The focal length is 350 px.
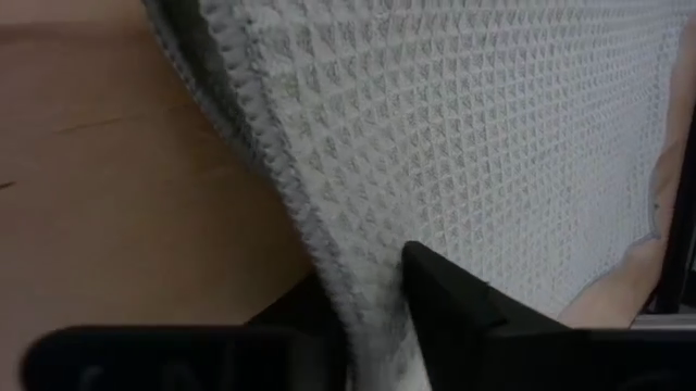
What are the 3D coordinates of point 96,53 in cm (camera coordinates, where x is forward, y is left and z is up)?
(6.1, 4.5, 2.5)

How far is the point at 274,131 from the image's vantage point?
0.246ft

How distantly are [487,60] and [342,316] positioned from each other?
0.104 meters

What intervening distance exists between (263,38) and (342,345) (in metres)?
0.067

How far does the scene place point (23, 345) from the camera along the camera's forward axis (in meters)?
0.064

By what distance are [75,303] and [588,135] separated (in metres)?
0.233

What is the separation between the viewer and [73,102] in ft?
0.199

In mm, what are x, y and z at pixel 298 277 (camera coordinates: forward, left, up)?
(99, 14, -22)

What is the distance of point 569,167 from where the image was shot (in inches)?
7.37

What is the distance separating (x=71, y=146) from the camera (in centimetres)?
6.2

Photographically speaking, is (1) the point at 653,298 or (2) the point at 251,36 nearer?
(2) the point at 251,36

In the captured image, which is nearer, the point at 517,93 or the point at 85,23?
the point at 85,23

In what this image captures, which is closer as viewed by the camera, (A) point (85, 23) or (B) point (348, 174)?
(A) point (85, 23)

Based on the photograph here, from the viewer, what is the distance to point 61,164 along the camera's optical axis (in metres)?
0.061

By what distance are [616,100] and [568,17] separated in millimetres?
87

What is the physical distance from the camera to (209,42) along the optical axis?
0.216 feet

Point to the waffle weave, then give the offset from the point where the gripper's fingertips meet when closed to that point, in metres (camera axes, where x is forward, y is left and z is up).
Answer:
(457, 141), offset (0.012, -0.027, 0.039)

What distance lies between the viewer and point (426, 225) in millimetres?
116
